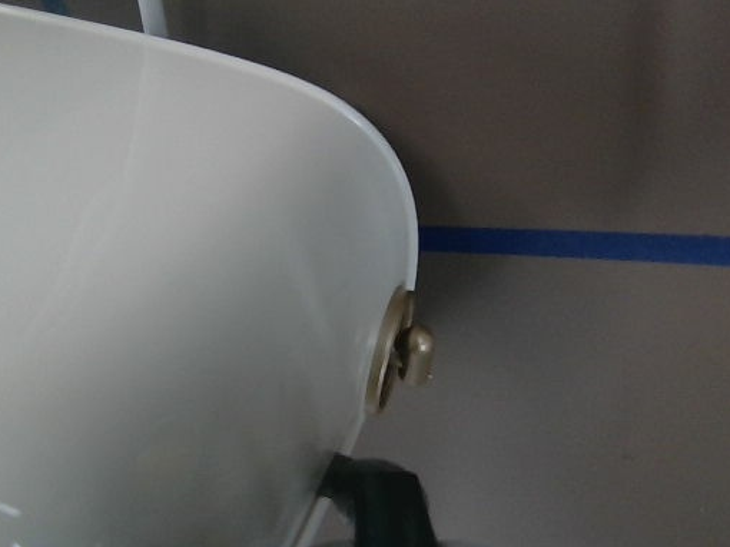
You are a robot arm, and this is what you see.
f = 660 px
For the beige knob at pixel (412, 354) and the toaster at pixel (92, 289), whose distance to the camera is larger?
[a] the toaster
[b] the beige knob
[b] the beige knob
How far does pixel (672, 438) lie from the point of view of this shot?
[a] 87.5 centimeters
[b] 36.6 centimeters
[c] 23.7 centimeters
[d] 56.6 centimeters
[c] 23.7 centimeters
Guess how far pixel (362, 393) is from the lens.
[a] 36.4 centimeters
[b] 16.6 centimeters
[b] 16.6 centimeters
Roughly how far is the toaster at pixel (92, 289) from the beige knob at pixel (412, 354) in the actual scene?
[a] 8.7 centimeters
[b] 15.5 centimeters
[a] 8.7 centimeters
